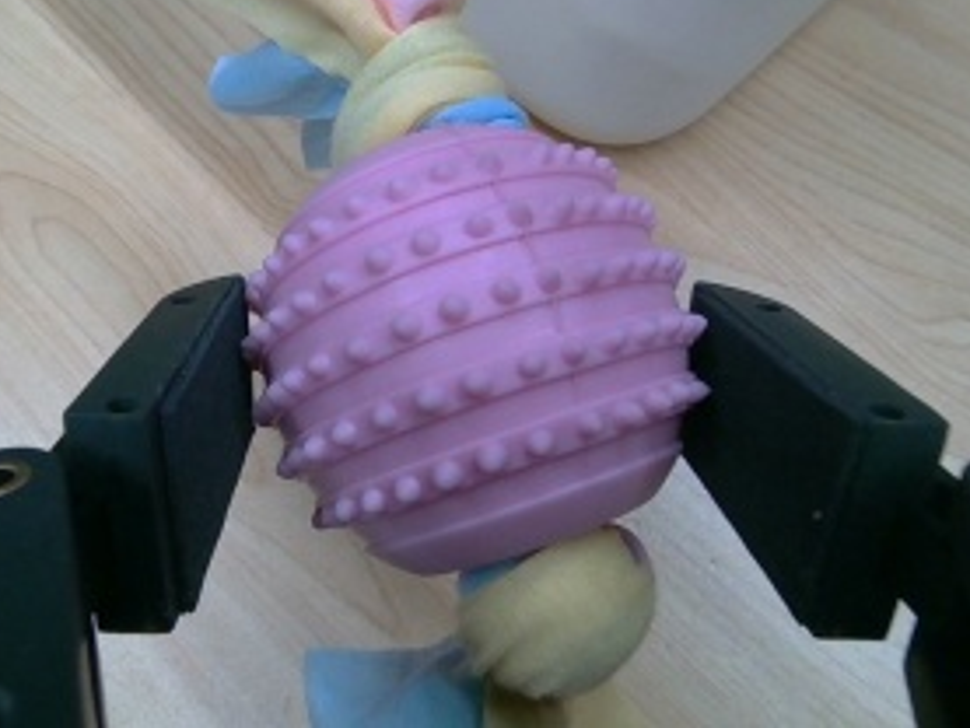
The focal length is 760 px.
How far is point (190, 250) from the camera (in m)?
0.216
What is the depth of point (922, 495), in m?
0.070
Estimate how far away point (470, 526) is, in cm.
7.9
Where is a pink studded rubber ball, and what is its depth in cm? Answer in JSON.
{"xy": [474, 334], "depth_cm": 7.8}
